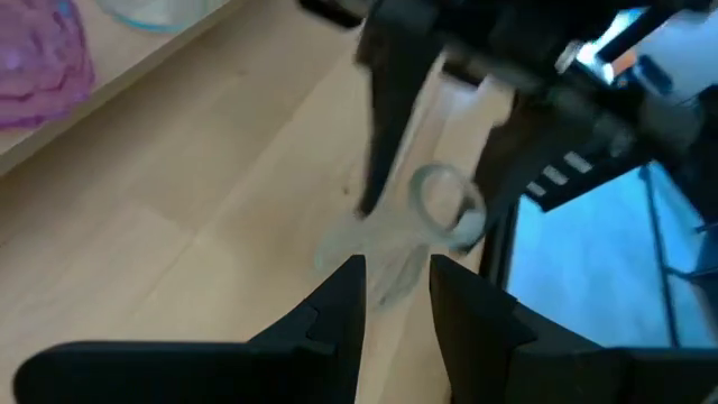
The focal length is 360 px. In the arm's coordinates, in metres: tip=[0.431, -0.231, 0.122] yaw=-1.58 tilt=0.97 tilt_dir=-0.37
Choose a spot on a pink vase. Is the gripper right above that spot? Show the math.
Pink vase: pixel (46, 65)
Spot straight below the gripper: (281, 339)
Gap right in the image ≈ -0.129 m
Gap up in the image ≈ 0.087 m
Image right, in the arm's axes = (cos(yaw), sin(yaw)) = (cos(-1.58), sin(-1.58)) = (-0.009, -1.000)
Image up, in the arm's axes = (-sin(yaw), cos(yaw)) = (1.000, -0.009)
Move = gap right × image right + gap up × image up = -0.129 × (-0.009, -1.000) + 0.087 × (1.000, -0.009) = (0.088, 0.128) m
Target = tip + move = (0.431, -0.231) + (0.088, 0.128) = (0.519, -0.103) m
Length of the move = √(0.088² + 0.128²) = 0.155 m
Lined up (within 0.02 m)? 0.155 ≥ 0.02, so no
